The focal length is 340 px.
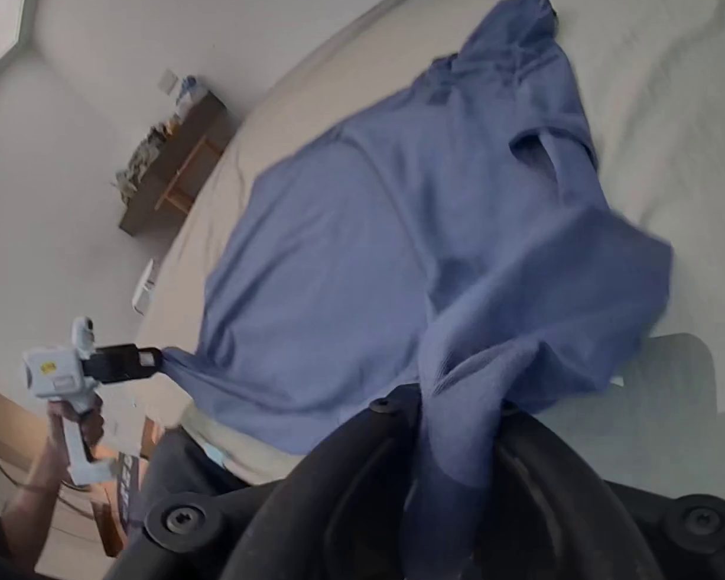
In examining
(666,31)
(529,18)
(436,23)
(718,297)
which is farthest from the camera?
(436,23)

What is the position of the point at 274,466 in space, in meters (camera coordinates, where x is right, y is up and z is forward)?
(-0.089, -0.163, 0.287)

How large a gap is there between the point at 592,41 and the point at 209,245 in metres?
0.79

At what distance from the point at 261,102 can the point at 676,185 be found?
163.3cm

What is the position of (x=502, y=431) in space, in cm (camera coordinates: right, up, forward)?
(3.5, -3.9, 7.9)

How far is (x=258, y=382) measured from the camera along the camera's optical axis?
328 mm

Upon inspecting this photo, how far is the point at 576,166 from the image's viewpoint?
7.30 inches

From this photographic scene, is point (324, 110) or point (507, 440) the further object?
point (324, 110)

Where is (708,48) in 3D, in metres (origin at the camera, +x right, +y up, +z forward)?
(0.299, 0.215, 0.127)

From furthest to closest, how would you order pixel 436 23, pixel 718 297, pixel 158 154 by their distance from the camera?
1. pixel 158 154
2. pixel 436 23
3. pixel 718 297

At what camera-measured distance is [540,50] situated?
259 millimetres

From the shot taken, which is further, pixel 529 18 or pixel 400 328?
pixel 529 18

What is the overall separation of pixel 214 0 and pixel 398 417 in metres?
1.81

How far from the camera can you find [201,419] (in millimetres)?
418

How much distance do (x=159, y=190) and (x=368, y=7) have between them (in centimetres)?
127.9

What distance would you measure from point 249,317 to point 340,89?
53.0cm

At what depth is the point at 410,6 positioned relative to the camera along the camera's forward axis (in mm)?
730

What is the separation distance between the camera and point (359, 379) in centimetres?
24.7

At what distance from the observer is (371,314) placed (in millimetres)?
270

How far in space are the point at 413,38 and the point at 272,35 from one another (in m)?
1.09

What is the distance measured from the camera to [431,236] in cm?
25.3

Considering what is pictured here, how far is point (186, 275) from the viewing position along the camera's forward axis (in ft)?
2.53

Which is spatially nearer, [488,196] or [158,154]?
[488,196]
